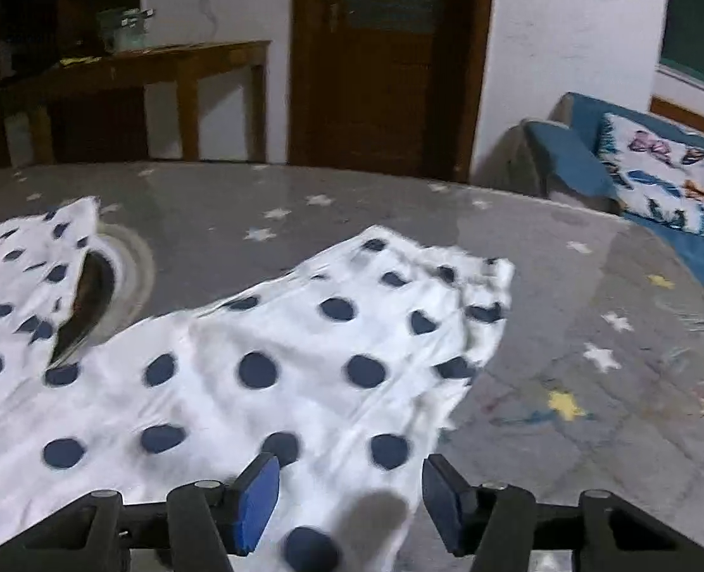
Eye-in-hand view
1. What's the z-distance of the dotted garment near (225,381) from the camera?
Approx. 0.7 feet
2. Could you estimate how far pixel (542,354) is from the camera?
Approx. 0.9 feet
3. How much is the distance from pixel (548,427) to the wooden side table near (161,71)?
Approx. 5.2 feet
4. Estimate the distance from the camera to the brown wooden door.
Approx. 6.9 feet
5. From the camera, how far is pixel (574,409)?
Approx. 0.7 feet
